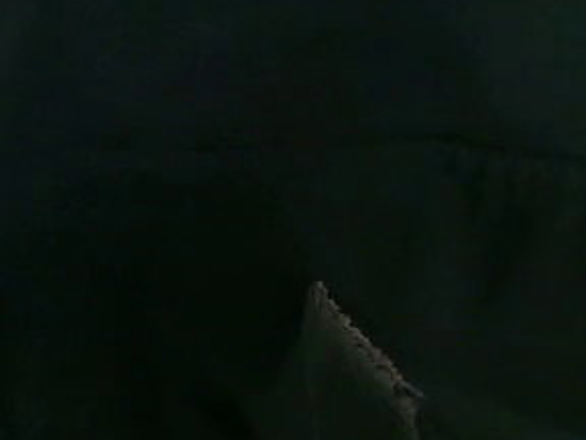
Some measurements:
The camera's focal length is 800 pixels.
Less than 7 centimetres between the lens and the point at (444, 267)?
no
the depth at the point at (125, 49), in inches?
The depth is 6 inches.
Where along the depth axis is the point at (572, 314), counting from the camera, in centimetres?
About 18 centimetres from the camera.
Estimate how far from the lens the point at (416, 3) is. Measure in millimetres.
Looks like 163 millimetres.
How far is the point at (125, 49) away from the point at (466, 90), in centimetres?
About 7 centimetres.
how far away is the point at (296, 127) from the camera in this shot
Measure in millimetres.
I'd estimate 163 millimetres.
